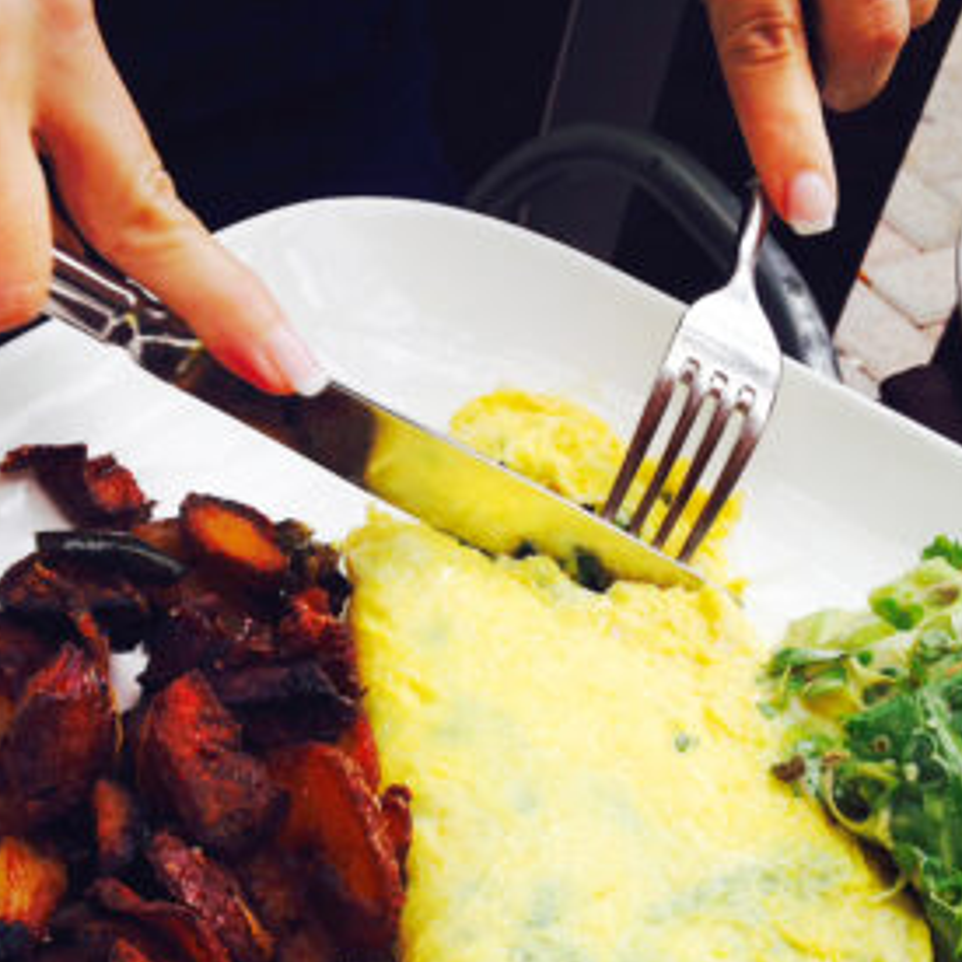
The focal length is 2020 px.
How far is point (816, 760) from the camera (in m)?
0.387
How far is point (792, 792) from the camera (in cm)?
38.6
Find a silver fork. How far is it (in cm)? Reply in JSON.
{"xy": [711, 397], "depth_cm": 41.4}
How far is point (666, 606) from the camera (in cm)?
40.5
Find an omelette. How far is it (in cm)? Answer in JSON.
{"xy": [613, 921], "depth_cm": 35.4}
